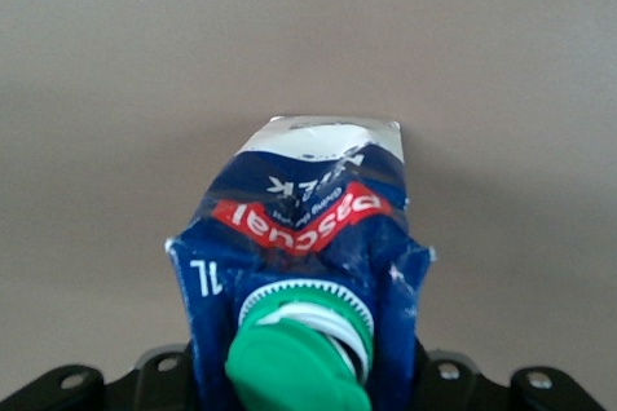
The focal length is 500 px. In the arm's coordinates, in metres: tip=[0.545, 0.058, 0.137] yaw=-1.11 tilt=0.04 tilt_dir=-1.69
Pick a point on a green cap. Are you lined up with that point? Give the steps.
Green cap: at (296, 378)
Spot straight below the gripper: (317, 213)
Error right in the picture ≈ 0.000 m
Error up in the picture ≈ 0.027 m (as if seen from straight overhead; perspective puts the point's pixel below the landing spot)
Picture right, in the arm's axes = (cos(yaw), sin(yaw)) = (cos(-1.11), sin(-1.11)) = (0.445, -0.896)
Picture up, in the arm's axes = (-sin(yaw), cos(yaw)) = (0.896, 0.445)
Move = error right × picture right + error up × picture up = 0.000 × (0.445, -0.896) + 0.027 × (0.896, 0.445) = (0.024, 0.012) m
New position = tip + move = (0.545, 0.058) + (0.024, 0.012) = (0.569, 0.070) m
Distance to move = √(0.024² + 0.012²) = 0.027 m
Lined up (within 0.02 m)? 0.027 ≥ 0.02, so no
